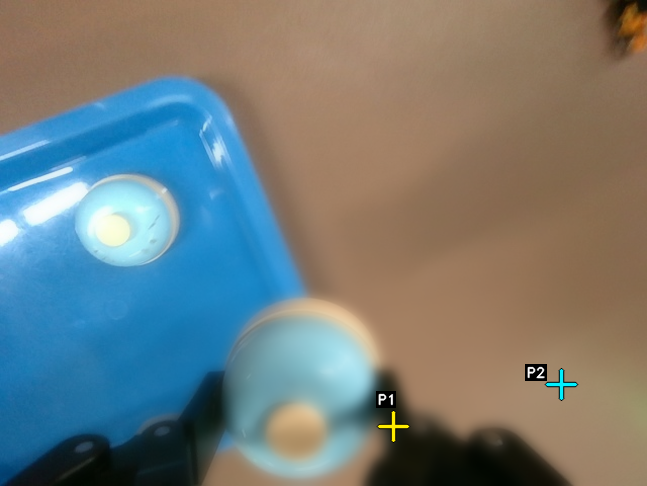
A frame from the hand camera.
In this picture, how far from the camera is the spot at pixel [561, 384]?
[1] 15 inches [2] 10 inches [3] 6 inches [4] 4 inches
1
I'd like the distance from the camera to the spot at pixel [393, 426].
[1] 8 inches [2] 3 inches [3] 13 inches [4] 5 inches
4
